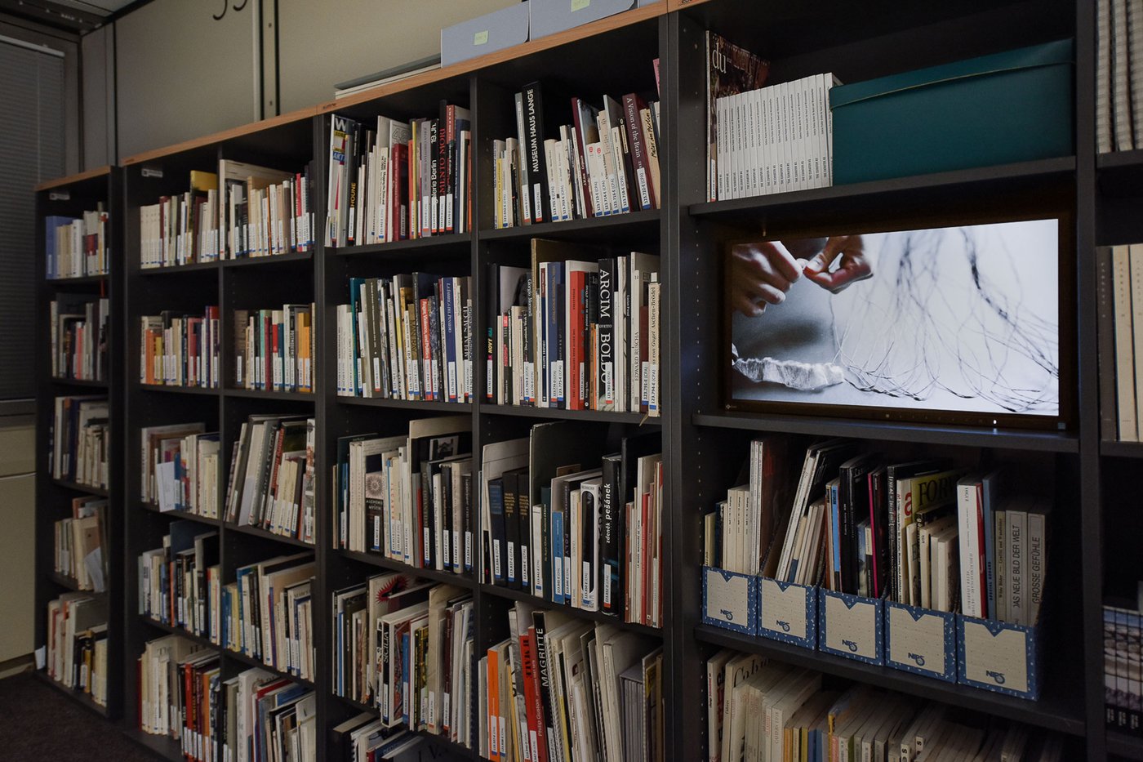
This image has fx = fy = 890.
Along its longest axis, the bookshelf shelf seen at (922, 687) measures 0.66 m.
The image puts the cardboard box lid seen at (953, 71) at a depth of 1.49 m.
The overall length of the teal storage box seen at (956, 116) works out to 0.41 m.
